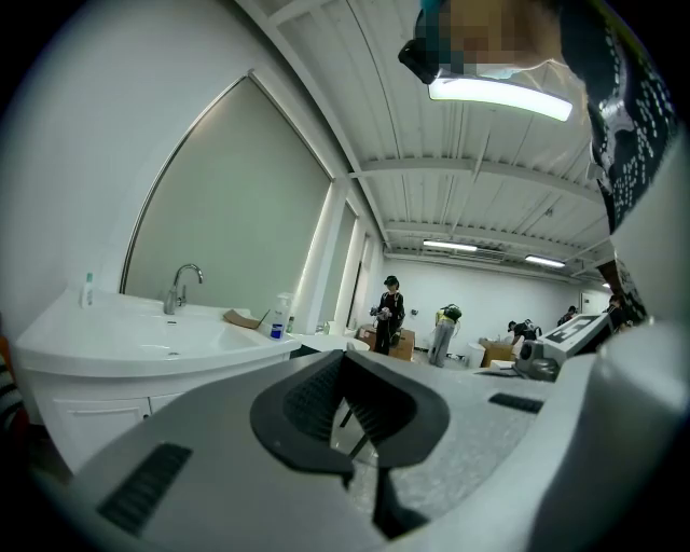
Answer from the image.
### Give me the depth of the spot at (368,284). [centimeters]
It's about 350.4 cm away.

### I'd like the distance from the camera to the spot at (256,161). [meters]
It's about 1.018 m away.

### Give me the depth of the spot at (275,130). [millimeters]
Roughly 1079 mm from the viewpoint.

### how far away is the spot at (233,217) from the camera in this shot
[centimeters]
Approximately 98.1 cm.

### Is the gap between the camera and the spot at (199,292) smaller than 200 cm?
yes

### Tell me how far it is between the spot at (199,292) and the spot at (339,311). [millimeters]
roughly 2150 mm

